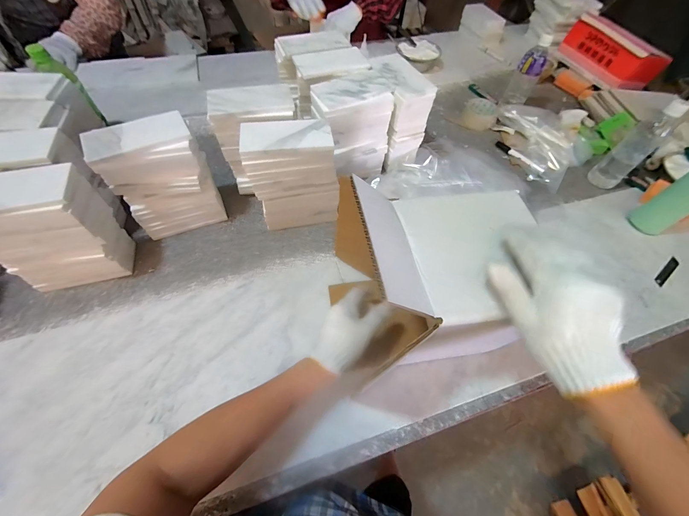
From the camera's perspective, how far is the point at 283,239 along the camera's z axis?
617 millimetres

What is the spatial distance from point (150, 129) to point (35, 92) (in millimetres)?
255

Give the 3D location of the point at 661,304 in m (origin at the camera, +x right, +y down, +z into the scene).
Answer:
(0.620, 0.092, 0.569)

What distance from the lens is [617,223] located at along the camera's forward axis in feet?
2.217

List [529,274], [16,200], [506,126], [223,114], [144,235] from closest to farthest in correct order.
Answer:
[529,274] < [16,200] < [223,114] < [144,235] < [506,126]

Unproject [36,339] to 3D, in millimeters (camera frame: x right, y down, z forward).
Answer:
(-506, 133, 477)

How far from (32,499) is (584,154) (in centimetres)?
127.4

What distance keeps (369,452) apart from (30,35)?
1.628m

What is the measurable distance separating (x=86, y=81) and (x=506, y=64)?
1.366 meters

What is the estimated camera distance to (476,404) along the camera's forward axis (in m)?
0.465

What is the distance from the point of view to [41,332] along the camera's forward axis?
482mm

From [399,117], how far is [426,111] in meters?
0.062

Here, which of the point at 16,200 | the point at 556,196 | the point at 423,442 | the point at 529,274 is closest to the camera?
the point at 529,274

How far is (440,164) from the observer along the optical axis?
0.731m

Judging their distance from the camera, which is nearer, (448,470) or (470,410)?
(470,410)

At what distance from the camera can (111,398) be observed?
0.434m

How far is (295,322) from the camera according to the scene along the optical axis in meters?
0.510

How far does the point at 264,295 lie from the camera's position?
534 millimetres

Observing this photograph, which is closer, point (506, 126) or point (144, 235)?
point (144, 235)

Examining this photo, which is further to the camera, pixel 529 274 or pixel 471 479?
pixel 471 479

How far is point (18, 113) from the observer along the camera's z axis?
47.3cm

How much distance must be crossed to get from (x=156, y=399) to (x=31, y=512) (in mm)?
171

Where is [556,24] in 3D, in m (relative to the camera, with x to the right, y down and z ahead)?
(0.777, -0.855, 1.066)
